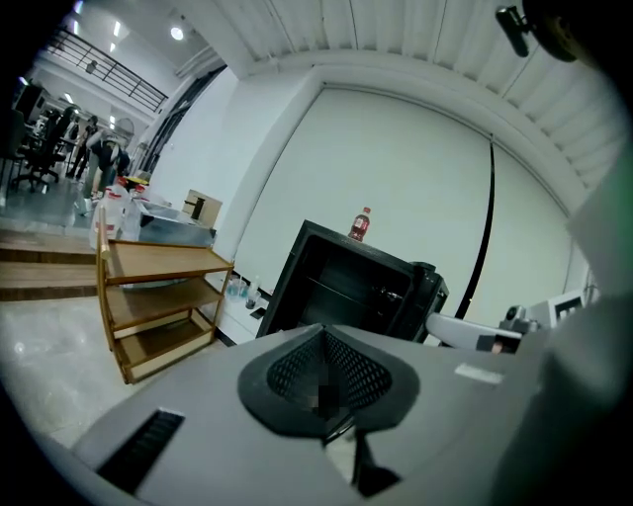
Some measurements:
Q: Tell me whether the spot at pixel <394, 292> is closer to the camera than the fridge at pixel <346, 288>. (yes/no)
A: Yes.
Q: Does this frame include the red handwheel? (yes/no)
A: No.
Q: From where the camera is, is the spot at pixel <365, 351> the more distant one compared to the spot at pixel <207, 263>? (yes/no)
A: No.
